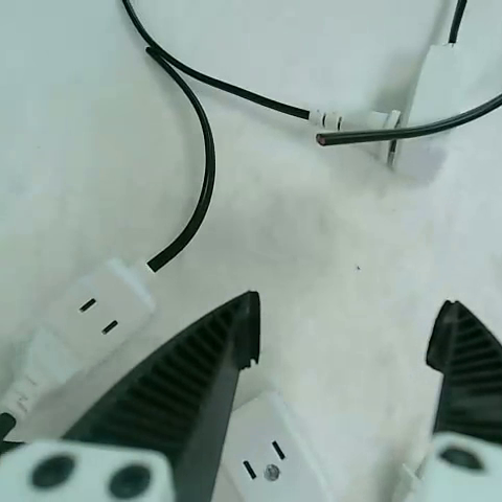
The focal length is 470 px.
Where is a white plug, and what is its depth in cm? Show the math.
Position in the image: (108, 305)
Edges: (15, 380), (142, 279)
Size in pixels = √((142 − 15)² + (380 − 279)²) = 162 px
Actual size ≈ 6.6 cm
Depth = focal length × actual size ÷ size in pixels = 470 × 6.6 ÷ 162 = 19.1 cm
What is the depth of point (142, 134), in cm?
22.3
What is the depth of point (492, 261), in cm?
19.8
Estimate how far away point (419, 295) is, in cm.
19.6
